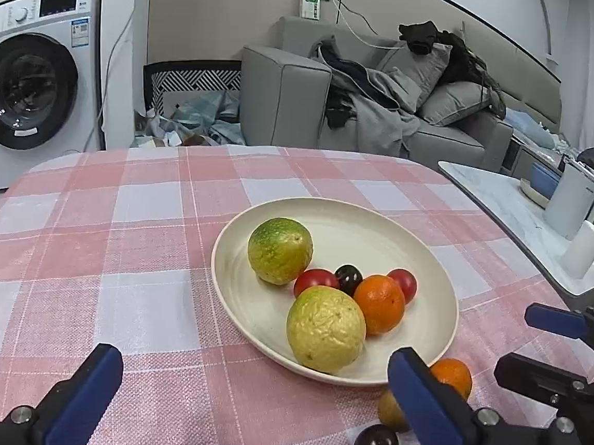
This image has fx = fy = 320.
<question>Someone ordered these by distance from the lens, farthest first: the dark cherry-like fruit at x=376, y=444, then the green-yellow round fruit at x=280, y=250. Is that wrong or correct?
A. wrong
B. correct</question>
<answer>A</answer>
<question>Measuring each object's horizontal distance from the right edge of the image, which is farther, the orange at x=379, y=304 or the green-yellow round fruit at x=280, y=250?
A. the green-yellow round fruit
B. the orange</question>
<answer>A</answer>
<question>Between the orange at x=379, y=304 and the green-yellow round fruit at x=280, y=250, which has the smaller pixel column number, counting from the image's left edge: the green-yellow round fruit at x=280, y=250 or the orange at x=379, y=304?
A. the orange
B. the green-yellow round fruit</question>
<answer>B</answer>
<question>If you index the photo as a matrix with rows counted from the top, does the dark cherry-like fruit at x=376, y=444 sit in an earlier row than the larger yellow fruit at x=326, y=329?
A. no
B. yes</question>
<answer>A</answer>
